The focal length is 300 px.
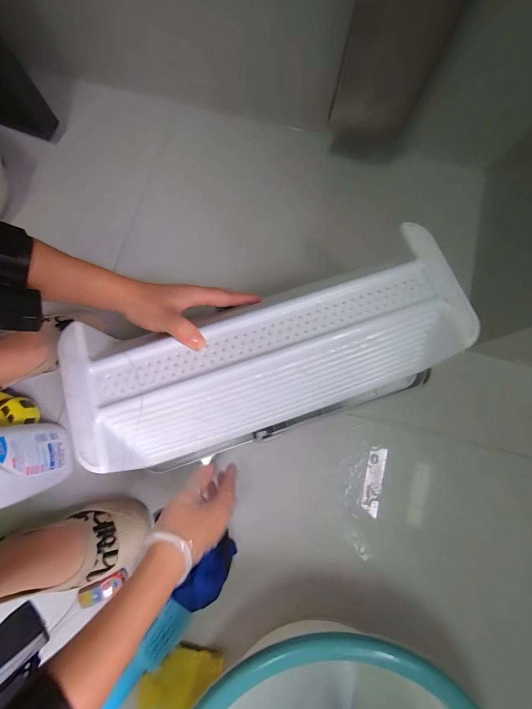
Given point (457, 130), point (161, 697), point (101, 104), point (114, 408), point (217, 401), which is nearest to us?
point (114, 408)

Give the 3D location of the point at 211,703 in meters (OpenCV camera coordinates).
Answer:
(-0.052, 0.336, 0.291)

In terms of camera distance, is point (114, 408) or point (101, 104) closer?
point (114, 408)

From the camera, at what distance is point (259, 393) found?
328 mm

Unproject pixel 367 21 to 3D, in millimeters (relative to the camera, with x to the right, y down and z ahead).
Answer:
(144, -474, 430)

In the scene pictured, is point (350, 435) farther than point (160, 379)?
Yes

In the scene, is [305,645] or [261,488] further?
[261,488]

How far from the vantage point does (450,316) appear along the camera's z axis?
322 mm

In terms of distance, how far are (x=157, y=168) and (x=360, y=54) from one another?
448 mm

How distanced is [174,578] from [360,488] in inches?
11.36

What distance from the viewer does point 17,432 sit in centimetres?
37.4

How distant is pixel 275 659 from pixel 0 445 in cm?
37.2

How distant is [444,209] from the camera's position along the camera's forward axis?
24.69 inches

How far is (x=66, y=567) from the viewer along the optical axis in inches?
15.28

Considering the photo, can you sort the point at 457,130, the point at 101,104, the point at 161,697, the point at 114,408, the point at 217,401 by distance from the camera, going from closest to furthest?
the point at 114,408
the point at 217,401
the point at 161,697
the point at 457,130
the point at 101,104

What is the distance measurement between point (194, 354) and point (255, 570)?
34.0 cm

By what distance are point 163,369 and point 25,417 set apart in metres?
0.276

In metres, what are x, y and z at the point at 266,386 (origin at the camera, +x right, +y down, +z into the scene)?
(0.001, 0.034, 0.324)

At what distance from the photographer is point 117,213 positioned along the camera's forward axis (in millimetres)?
740

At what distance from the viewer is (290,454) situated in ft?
1.566

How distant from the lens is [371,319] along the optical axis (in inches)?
12.22

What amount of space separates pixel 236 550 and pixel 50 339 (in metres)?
0.409

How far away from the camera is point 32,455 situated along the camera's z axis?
38.4 cm
